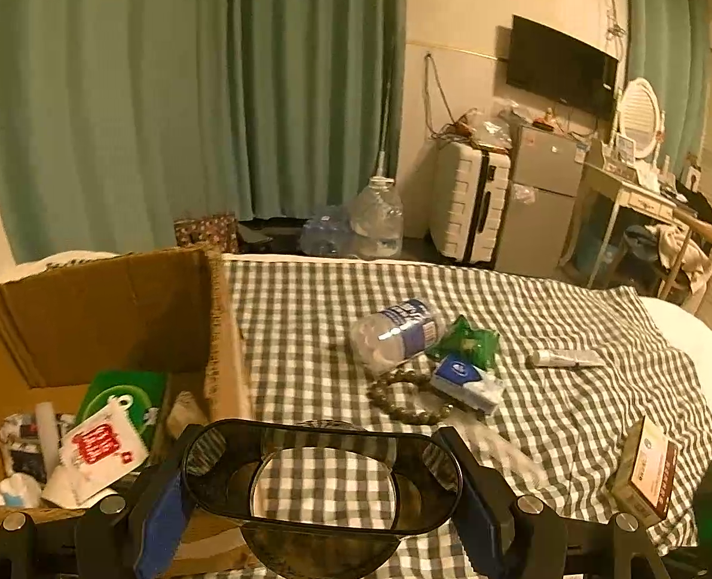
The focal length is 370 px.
Of the two, the point at (220, 317) and the point at (516, 228), which one is farther back?
the point at (516, 228)
Along the viewing direction, how far away is the white packet at pixel (103, 447), in centimeters? (Use absent if it's out of view.)
about 18.7cm
The point at (302, 510) from the blue-and-white tissue pack at pixel (466, 384), distance, in centimeters? (Use absent if it's out of view.)
about 19.5cm
Quick one: depth of the green pack at pixel (128, 399), in centimeters? (Use absent if it's out of view.)
about 22.8cm
